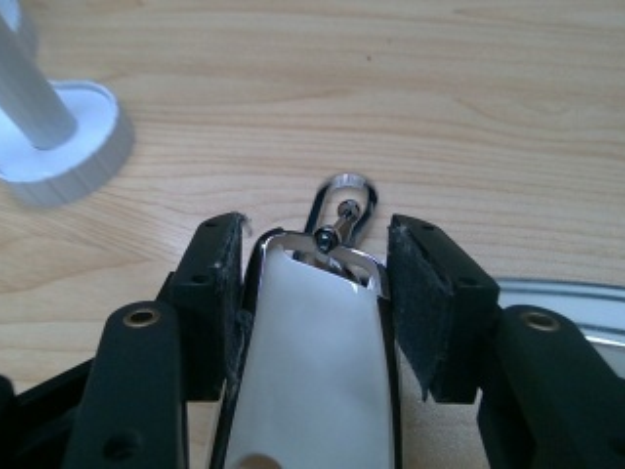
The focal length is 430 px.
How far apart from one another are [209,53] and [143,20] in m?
0.057

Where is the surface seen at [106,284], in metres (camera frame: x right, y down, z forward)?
(-0.073, 0.018, 0.144)

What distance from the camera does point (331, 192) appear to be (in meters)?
0.159

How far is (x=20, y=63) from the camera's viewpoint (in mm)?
141

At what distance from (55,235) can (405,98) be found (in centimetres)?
15.2

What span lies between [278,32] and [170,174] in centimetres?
10.0

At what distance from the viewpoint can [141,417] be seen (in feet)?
0.161

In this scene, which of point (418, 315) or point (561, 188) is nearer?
point (418, 315)

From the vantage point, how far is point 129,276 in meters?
0.145

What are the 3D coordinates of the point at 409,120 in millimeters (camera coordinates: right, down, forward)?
(39, -46, 175)

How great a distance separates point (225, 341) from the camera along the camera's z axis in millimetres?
77

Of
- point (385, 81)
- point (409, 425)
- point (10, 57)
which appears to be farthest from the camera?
point (385, 81)

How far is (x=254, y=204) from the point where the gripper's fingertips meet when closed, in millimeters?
54

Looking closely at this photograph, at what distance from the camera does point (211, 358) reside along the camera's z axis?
0.247ft

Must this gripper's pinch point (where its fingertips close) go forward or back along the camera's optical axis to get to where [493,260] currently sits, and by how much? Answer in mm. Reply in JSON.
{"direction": "forward", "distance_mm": 28}

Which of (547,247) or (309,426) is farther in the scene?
(547,247)

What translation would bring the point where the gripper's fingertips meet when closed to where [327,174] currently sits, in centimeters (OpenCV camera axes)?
(0.5, -2.9, 5.1)

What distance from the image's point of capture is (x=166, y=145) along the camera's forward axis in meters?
0.178

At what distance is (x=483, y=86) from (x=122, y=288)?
0.538 ft

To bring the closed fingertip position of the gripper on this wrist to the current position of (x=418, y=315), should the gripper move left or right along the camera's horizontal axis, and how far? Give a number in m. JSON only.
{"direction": "right", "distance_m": 0.021}

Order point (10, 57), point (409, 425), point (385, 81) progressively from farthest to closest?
point (385, 81) → point (10, 57) → point (409, 425)

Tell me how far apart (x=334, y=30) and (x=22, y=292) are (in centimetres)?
18.1

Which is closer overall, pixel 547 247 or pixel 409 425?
pixel 409 425

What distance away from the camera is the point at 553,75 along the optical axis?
183 mm

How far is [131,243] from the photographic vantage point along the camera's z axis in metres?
0.153

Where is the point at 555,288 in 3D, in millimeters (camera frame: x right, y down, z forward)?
(54, 12, 99)

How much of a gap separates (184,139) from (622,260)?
0.537 feet
